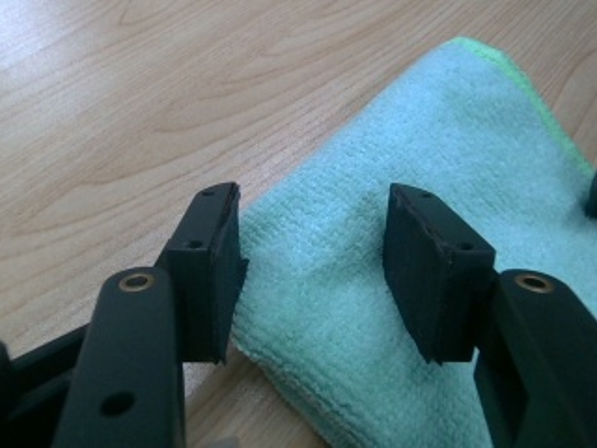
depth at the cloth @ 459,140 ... 11.5cm
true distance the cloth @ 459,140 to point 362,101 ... 5.1cm
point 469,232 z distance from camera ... 7.6cm
